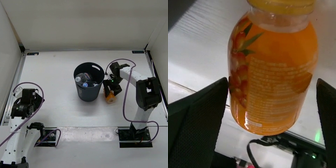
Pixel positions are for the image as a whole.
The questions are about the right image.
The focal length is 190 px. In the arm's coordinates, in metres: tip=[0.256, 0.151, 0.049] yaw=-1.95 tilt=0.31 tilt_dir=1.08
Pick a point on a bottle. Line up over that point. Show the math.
Bottle: at (272, 63)
Where the gripper would land: (271, 81)
Error right in the image ≈ 0.007 m
Error up in the image ≈ 0.044 m
Image right, in the arm's axes = (cos(yaw), sin(yaw)) = (cos(-1.95), sin(-1.95)) = (-0.370, -0.929)
Image up, in the arm's axes = (-sin(yaw), cos(yaw)) = (0.929, -0.370)
Move = error right * image right + error up * image up = 0.007 * (-0.370, -0.929) + 0.044 * (0.929, -0.370) = (0.038, -0.023) m
Target = tip + move = (0.256, 0.151) + (0.038, -0.023) = (0.294, 0.128) m
Length of the move = sqrt(0.038^2 + (-0.023)^2) = 0.044 m
Lined up before the move (within 0.02 m)? 0.044 >= 0.02, so no
